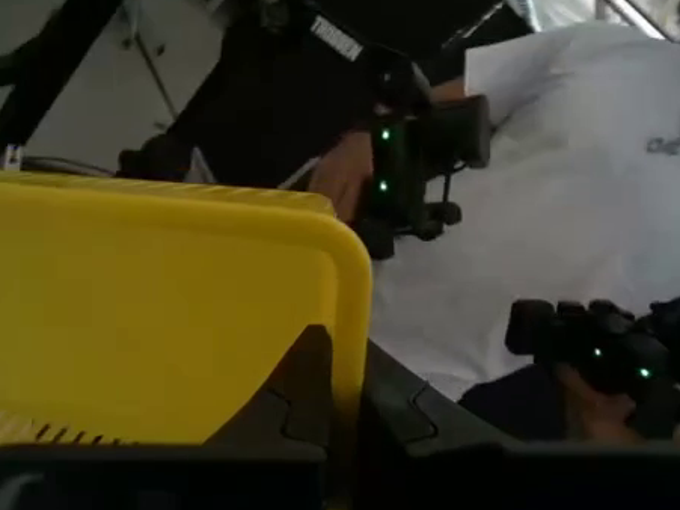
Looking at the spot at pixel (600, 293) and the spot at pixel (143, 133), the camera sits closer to the spot at pixel (600, 293).
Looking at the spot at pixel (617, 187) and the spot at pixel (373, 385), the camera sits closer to the spot at pixel (373, 385).
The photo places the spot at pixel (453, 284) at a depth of 650 millimeters.
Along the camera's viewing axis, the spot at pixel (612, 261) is 608 millimeters out.
